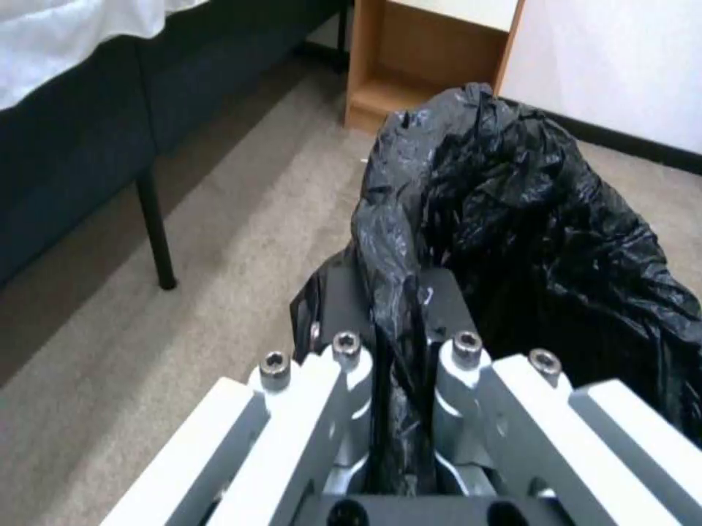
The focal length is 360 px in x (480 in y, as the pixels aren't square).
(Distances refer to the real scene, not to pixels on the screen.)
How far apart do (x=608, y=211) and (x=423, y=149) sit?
0.09 metres

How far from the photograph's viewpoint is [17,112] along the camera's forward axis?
313mm

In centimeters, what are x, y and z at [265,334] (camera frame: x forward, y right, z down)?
(58.4, -14.0, 8.9)

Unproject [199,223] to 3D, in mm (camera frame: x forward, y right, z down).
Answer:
(731, -311, -59)

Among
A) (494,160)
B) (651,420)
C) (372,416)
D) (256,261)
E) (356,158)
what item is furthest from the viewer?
(356,158)

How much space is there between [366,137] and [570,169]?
2.980 feet

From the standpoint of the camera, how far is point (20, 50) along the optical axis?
10.15 inches

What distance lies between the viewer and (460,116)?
0.15 m

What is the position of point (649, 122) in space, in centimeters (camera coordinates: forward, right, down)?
(113.6, 95.9, -33.6)

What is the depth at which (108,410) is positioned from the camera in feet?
1.58

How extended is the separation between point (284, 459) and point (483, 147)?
127 mm

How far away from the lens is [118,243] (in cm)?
67.1

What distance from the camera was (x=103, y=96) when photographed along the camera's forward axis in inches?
15.60

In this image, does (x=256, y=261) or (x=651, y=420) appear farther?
(x=256, y=261)

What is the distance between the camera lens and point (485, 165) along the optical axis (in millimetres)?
155

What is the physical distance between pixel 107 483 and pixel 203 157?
0.61m

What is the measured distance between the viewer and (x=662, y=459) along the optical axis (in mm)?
64

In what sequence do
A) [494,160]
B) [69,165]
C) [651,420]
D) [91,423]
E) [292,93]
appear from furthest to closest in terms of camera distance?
[292,93]
[91,423]
[69,165]
[494,160]
[651,420]

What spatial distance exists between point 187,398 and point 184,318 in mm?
120

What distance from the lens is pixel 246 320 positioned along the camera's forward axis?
0.60 m

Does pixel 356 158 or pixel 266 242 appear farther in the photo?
pixel 356 158

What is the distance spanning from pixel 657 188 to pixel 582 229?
1245 millimetres

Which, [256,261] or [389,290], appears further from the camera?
[256,261]
